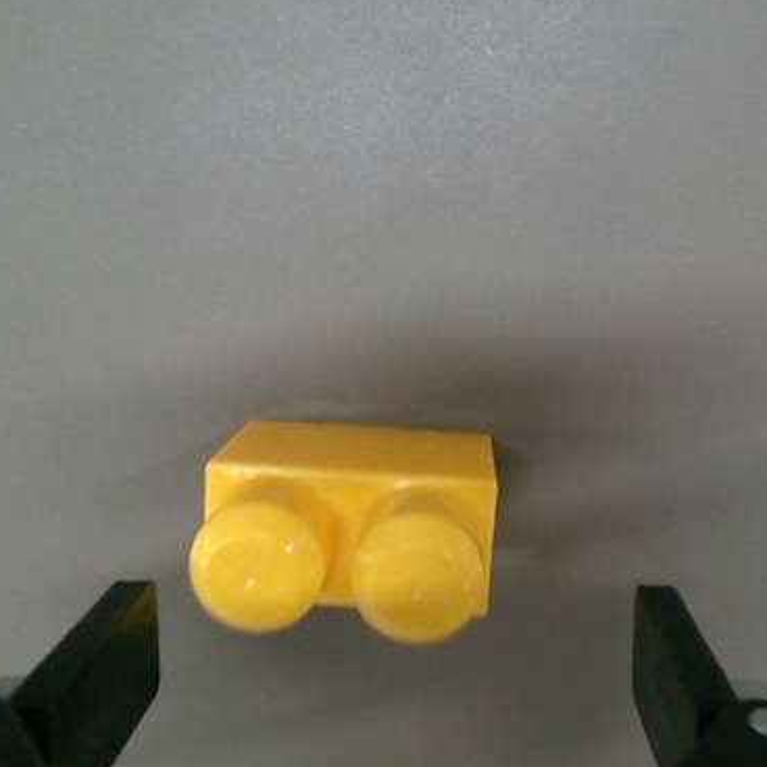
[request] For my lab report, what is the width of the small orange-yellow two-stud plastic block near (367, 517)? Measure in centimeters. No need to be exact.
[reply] 6 centimeters
